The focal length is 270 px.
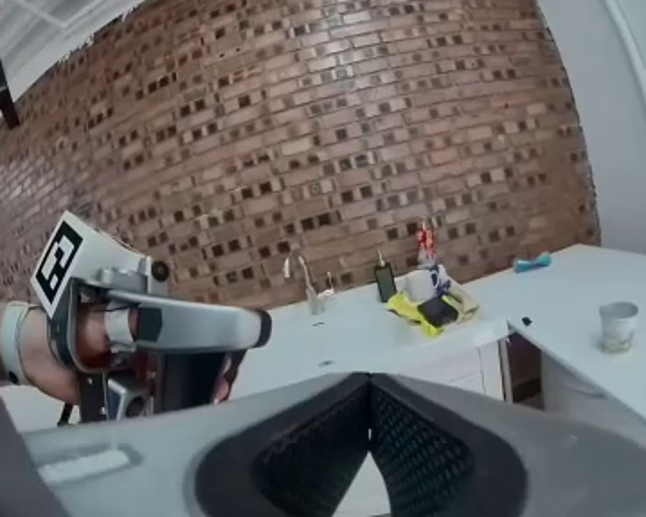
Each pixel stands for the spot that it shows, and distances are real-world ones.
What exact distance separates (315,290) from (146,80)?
1.243m

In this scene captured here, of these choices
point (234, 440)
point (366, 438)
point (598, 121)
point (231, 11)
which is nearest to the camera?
point (234, 440)

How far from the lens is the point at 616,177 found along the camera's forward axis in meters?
0.712

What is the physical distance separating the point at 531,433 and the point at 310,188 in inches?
40.58

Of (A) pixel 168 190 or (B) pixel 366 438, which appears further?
(A) pixel 168 190

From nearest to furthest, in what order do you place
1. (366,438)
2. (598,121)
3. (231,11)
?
(366,438) → (598,121) → (231,11)

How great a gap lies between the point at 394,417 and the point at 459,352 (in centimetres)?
56.1

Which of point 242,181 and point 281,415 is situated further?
point 242,181

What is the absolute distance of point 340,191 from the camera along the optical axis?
3.336 ft

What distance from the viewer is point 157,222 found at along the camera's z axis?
1.137m

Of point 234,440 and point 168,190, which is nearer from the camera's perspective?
point 234,440

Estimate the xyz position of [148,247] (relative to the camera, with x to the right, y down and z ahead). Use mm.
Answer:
(-790, -37, 1163)

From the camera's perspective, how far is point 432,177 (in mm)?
962

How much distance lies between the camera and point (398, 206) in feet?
3.278

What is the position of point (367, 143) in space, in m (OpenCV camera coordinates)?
(0.163, -0.440, 0.971)

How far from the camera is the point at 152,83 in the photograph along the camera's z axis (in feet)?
3.416

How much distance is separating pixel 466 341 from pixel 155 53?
1.675 m

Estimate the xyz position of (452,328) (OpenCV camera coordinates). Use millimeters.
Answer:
(310, 177, 607)

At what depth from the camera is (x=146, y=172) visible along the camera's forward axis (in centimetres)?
110.8

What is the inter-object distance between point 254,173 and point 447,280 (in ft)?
2.716

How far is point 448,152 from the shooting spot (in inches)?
36.83

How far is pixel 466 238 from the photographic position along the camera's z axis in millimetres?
986

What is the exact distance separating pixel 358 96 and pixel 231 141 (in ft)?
1.772
